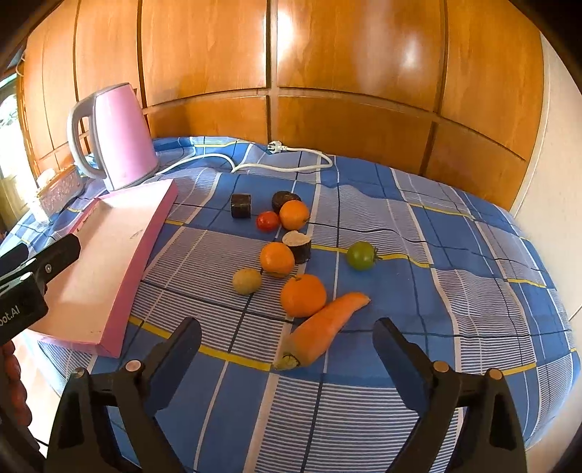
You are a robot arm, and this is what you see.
Q1. Quick one: is the green fruit at x=362, y=255 under 20mm wide? True or false?
A1. False.

Q2. Can you tell me which is farther away, the green fruit at x=362, y=255 or the carrot? Tell me briefly.
A2. It's the green fruit.

Q3. Distance between the carrot at x=310, y=340 and the green fruit at x=362, y=255 please
Give it in mm. Tell me briefly.
A3. Roughly 113mm.

